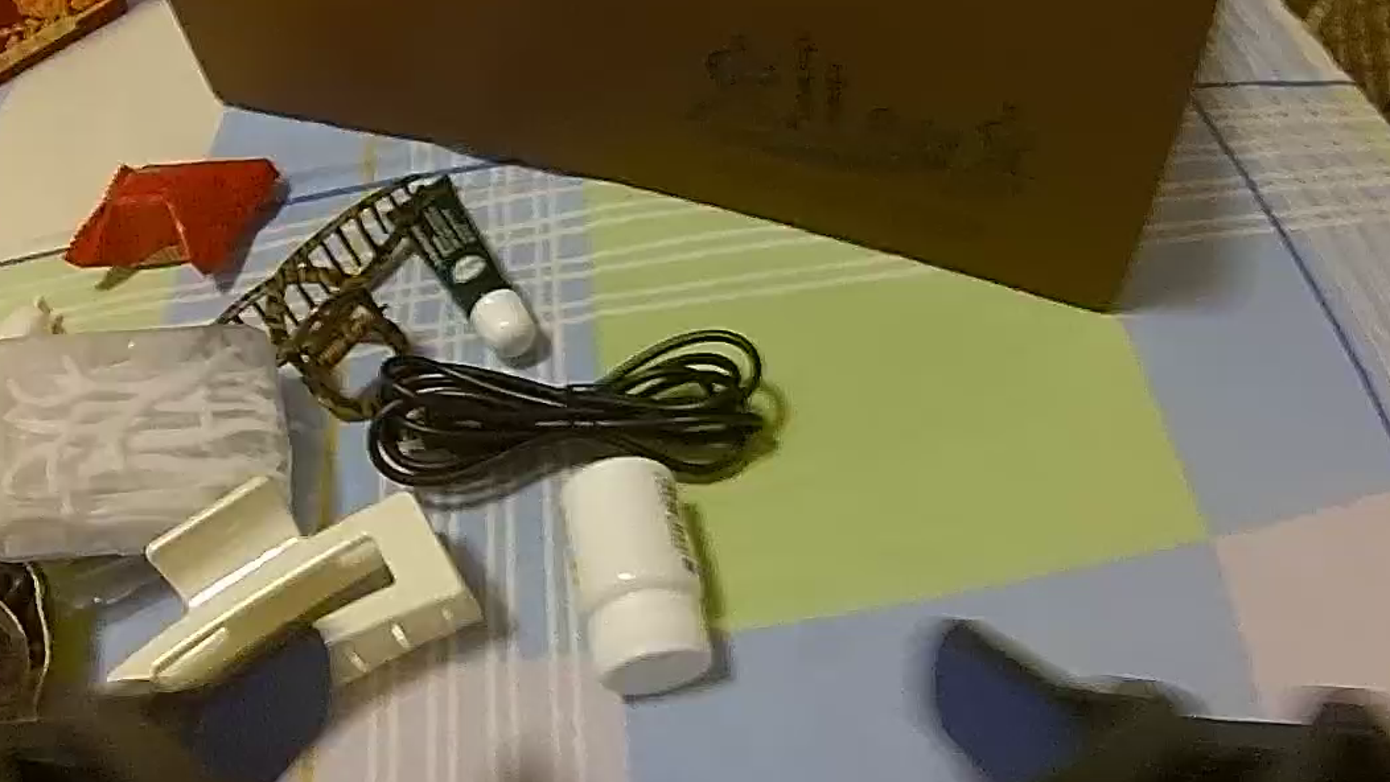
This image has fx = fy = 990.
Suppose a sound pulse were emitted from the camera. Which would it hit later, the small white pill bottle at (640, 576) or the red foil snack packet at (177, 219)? The red foil snack packet
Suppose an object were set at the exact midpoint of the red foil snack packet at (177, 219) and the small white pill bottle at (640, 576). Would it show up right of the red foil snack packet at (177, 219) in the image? Yes
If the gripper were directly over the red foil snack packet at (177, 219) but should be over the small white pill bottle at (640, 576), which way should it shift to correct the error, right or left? Right
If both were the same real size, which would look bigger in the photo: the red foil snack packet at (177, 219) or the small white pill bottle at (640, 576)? The small white pill bottle
